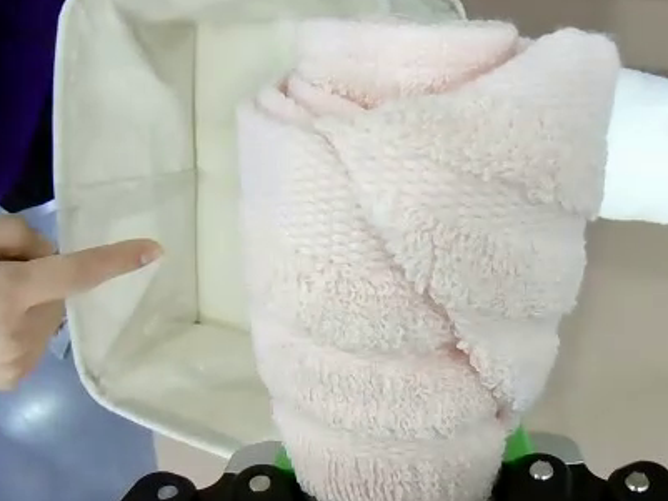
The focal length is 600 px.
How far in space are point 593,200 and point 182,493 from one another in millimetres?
91

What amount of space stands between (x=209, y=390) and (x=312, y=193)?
1.138 feet

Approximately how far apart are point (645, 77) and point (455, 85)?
24.1cm

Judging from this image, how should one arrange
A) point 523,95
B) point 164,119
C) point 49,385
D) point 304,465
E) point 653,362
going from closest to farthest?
point 523,95 < point 304,465 < point 653,362 < point 164,119 < point 49,385

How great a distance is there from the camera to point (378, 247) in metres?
0.091

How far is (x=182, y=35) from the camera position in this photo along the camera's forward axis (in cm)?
41.5

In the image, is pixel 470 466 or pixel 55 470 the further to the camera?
pixel 55 470

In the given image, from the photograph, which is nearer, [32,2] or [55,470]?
[32,2]

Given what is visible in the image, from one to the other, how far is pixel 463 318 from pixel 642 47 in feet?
1.005

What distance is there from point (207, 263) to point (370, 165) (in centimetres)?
41.7

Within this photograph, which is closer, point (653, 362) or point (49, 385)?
point (653, 362)

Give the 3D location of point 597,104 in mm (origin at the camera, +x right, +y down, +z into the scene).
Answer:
(42, -24, 89)

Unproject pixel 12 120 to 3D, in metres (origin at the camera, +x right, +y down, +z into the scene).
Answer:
(-0.332, -0.129, 0.553)

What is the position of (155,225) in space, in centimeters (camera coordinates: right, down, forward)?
(-13.1, -1.8, 43.3)

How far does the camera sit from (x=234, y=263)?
477 millimetres

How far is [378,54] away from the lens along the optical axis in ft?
0.298

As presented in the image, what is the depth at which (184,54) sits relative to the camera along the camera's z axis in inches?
16.59

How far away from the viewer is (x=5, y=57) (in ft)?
1.689

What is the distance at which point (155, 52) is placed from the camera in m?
0.399

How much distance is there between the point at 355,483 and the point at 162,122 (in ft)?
1.197

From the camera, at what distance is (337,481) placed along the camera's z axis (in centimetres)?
10.5

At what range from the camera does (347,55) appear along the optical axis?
3.65 inches

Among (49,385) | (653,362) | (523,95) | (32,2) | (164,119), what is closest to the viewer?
(523,95)
